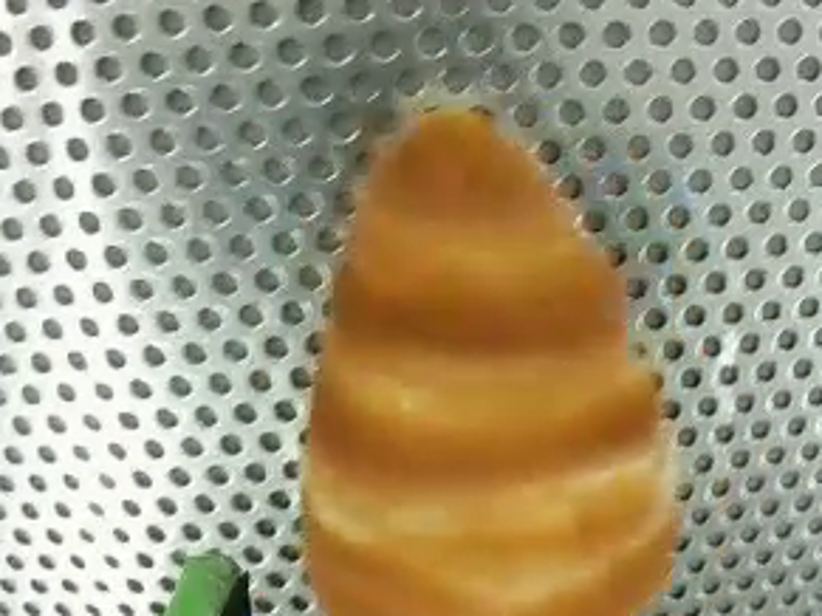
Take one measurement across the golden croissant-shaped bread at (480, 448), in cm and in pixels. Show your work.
Real span ≈ 6.2 cm
Edge pixels: (304, 471), (662, 426)
Span in pixels = sqrt((662 - 304)^2 + (471 - 426)^2) = 361 px
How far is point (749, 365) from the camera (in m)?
0.205
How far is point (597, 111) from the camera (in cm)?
18.0
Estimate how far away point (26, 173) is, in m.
0.171
